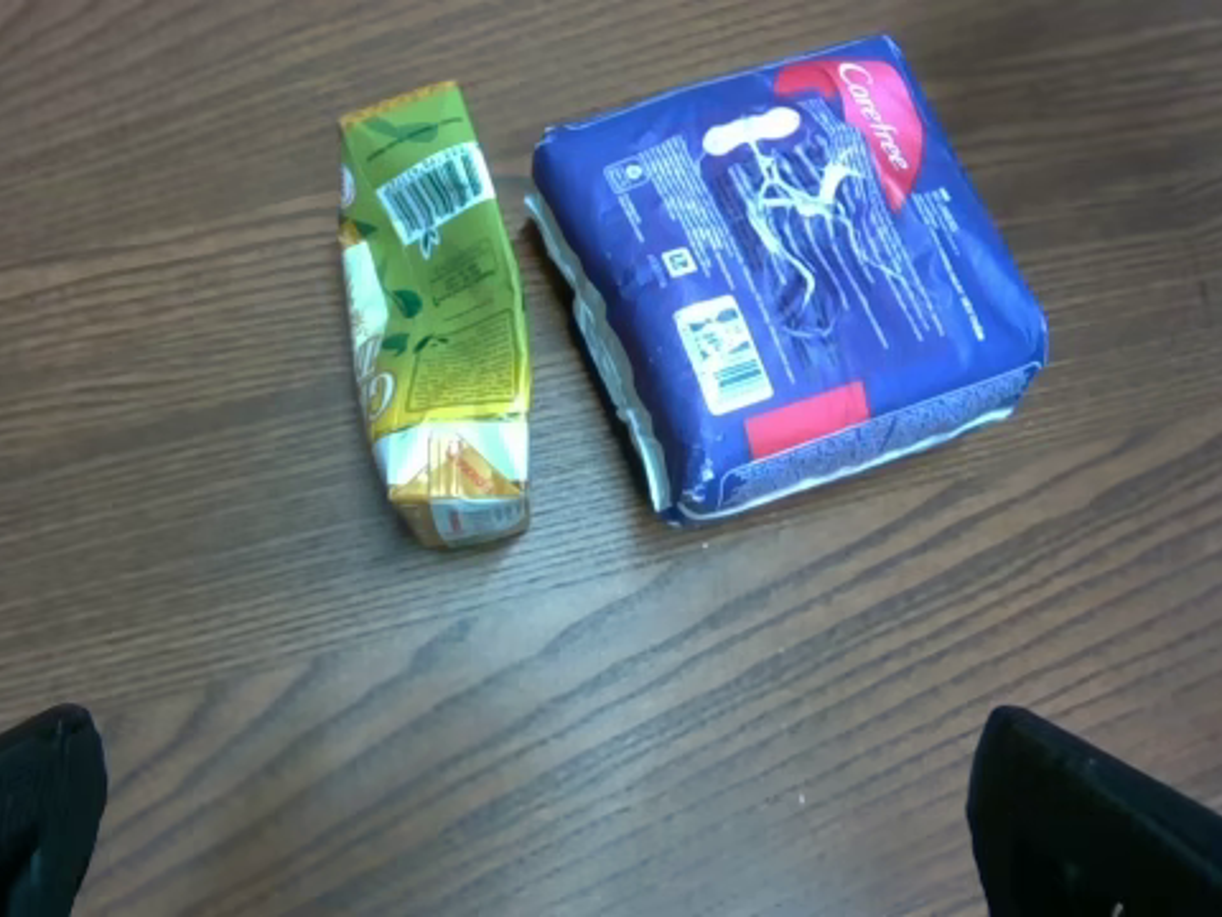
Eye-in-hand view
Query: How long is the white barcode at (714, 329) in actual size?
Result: 3.2 centimeters.
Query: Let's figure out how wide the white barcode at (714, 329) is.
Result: 1.8 centimeters.
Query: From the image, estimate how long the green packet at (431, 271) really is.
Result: 13.7 centimeters.
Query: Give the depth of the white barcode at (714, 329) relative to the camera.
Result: 23.6 centimeters.
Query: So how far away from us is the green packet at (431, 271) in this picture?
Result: 24.0 centimeters.
